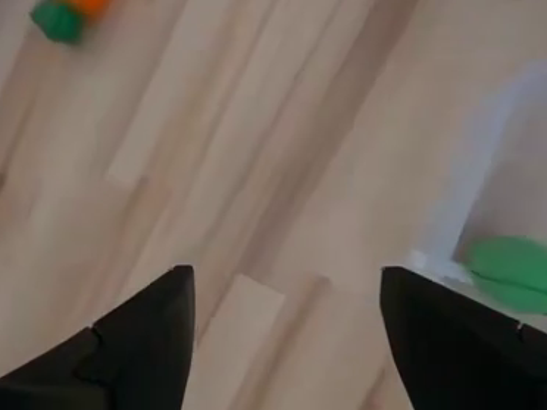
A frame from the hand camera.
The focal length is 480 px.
Let me know the depth of the point at (12, 307). (in centimeters) Answer in a sentence.
Answer:
The photo places the point at (12, 307) at a depth of 34.7 cm.
Tell me if the point at (246, 191) is nearer to the camera than 20 cm.
Answer:
nope
How far away does the point at (527, 53) sit from the point where this was shot? (in centimeters) Answer in a sentence.
Answer:
The distance from the camera to the point at (527, 53) is 35.4 cm.
How far is the point at (283, 100) from where the picture was taken? (in centimeters) Answer in a sentence.
Answer:
The distance from the camera to the point at (283, 100) is 34.4 cm.
i need the depth for the point at (544, 234)
(in centimeters) Answer in a sentence.
Answer:
The distance between the camera and the point at (544, 234) comes out to 37.1 cm.
From where this photo was taken, how far away is the point at (331, 254)? (in centimeters) Answer in a sentence.
Answer:
The depth at the point at (331, 254) is 36.1 cm.
